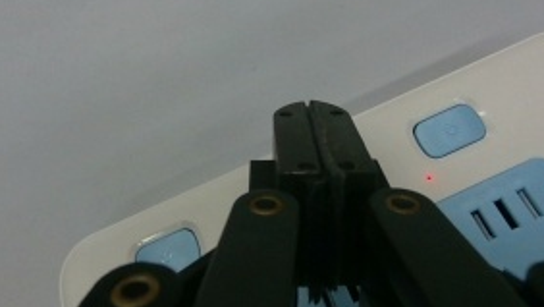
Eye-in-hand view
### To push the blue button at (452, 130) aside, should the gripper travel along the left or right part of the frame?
right

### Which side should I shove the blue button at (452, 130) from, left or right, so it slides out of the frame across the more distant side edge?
right

